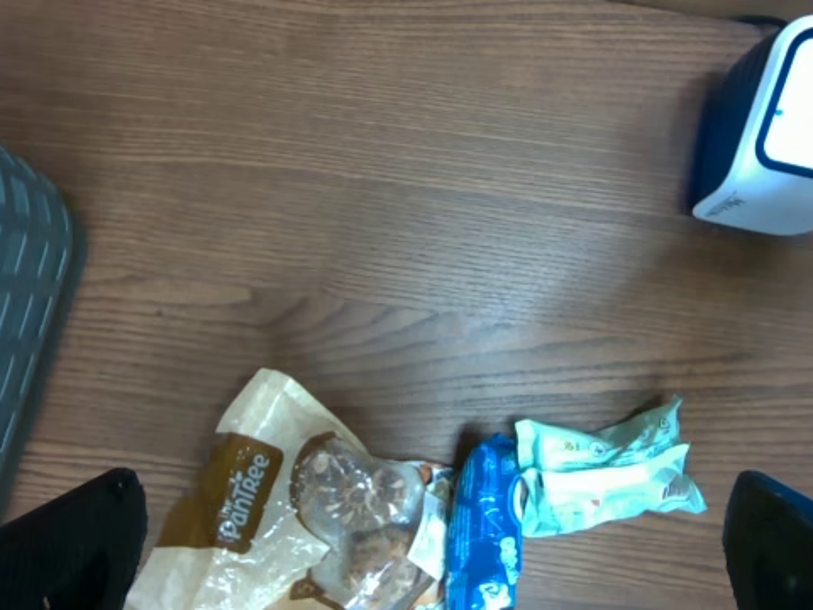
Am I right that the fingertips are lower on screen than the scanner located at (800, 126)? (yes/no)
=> Yes
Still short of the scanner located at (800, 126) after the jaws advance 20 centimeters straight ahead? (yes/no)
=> Yes
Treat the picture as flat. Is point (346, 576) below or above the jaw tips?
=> Below
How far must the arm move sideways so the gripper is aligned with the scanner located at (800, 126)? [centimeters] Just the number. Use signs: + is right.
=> 23.4
